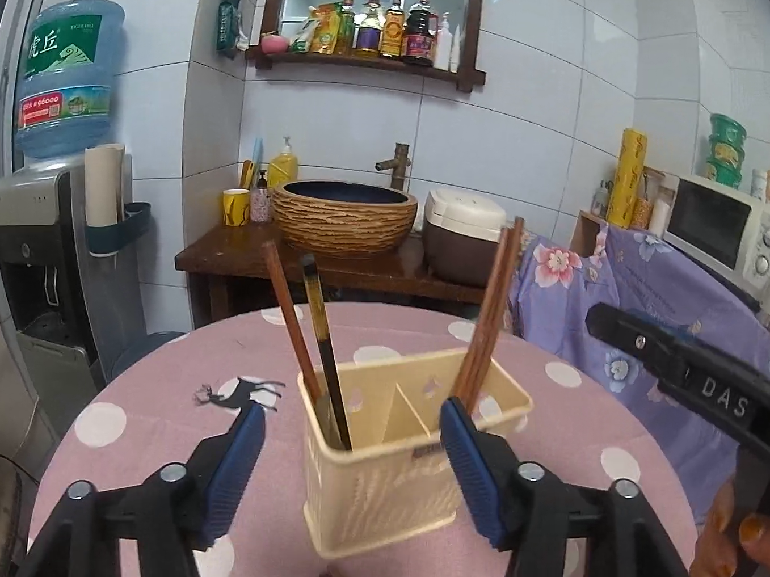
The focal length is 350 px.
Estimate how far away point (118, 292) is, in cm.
76.4
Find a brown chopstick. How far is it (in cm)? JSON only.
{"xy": [271, 255], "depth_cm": 18.5}
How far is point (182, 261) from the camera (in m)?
0.761
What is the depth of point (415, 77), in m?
0.931
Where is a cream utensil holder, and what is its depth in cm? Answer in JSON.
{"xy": [387, 490], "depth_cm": 19.0}
